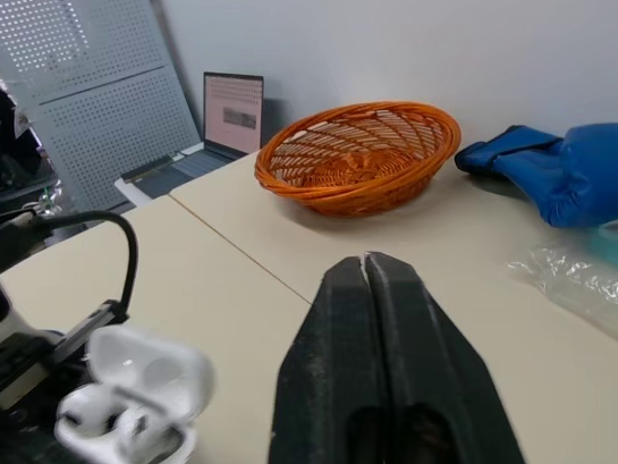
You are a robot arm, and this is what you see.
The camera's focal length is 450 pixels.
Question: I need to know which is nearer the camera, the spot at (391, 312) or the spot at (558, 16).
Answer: The spot at (391, 312).

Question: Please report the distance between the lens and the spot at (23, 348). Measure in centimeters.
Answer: 19.4 centimetres.

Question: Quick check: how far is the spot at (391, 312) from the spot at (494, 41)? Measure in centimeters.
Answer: 58.5 centimetres.

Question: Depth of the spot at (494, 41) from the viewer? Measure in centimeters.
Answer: 54.9 centimetres.

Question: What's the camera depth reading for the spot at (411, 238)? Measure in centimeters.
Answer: 50.4 centimetres.

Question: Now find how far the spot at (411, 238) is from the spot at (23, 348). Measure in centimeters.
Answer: 39.4 centimetres.

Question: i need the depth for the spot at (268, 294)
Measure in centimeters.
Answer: 47.8 centimetres.

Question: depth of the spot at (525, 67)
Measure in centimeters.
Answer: 53.5 centimetres.

